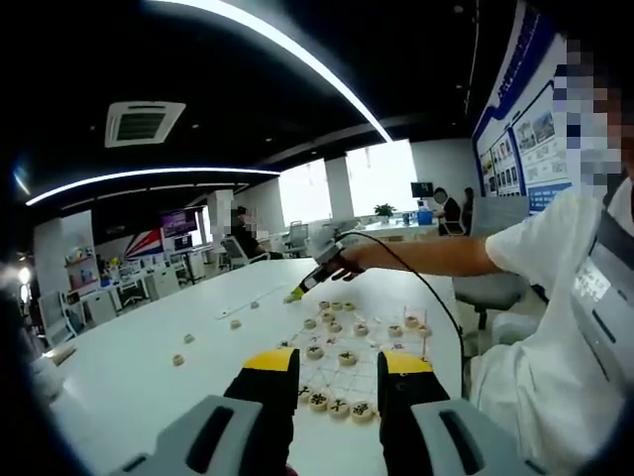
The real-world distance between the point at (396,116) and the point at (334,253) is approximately 158 inches.
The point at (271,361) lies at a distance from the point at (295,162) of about 235 inches.
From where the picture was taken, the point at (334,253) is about 20 inches away.
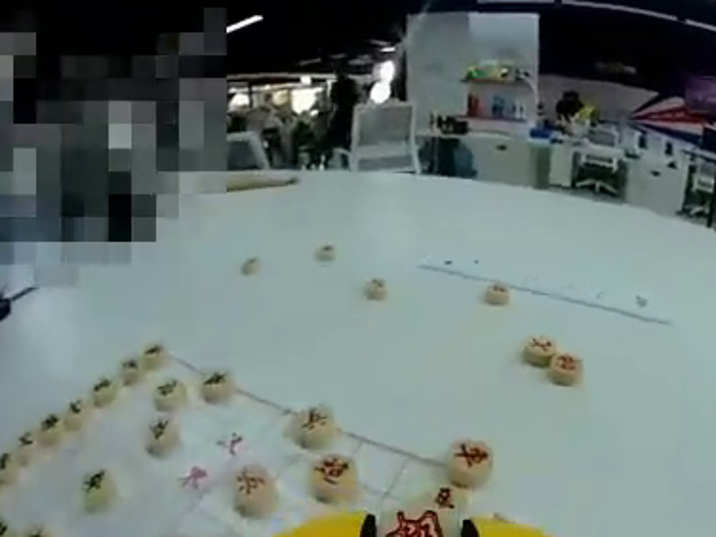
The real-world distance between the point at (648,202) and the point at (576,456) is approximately 115 inches.
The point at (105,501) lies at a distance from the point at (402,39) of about 217 inches.
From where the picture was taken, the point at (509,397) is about 10 inches away.
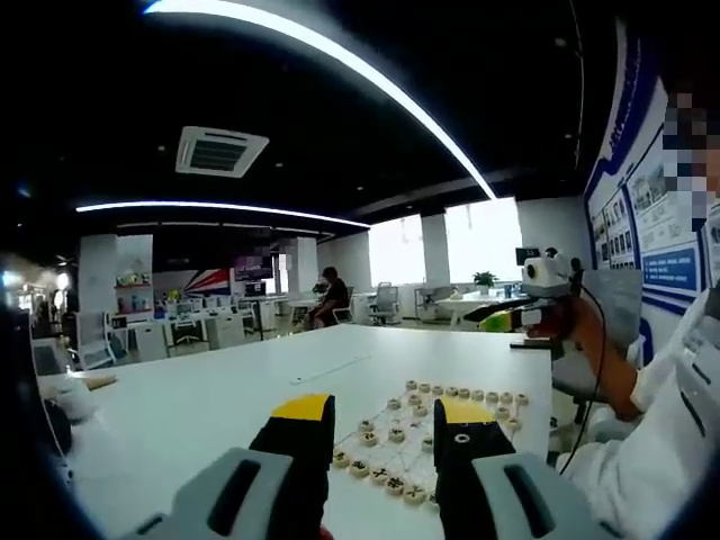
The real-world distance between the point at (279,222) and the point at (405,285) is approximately 134 inches.
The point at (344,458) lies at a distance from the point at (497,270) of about 187 inches.
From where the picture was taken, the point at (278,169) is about 111 inches away.
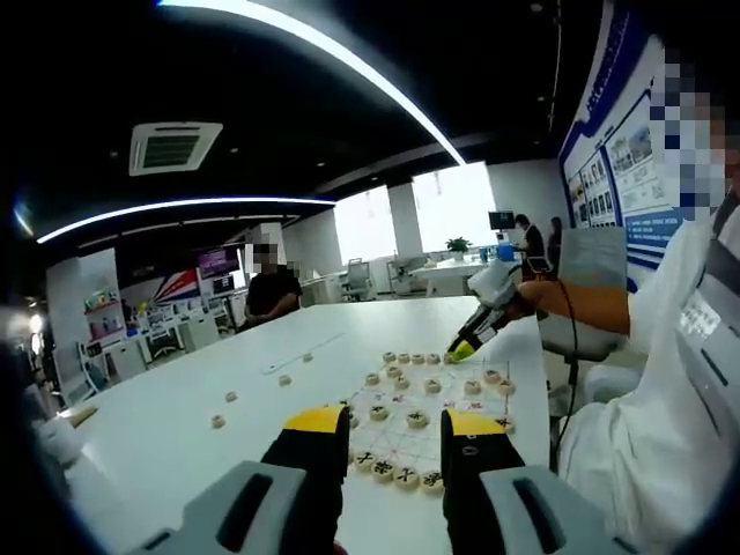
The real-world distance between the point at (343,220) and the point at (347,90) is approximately 158 inches.
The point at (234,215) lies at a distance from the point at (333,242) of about 104 inches.
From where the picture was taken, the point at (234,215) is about 183 inches away.
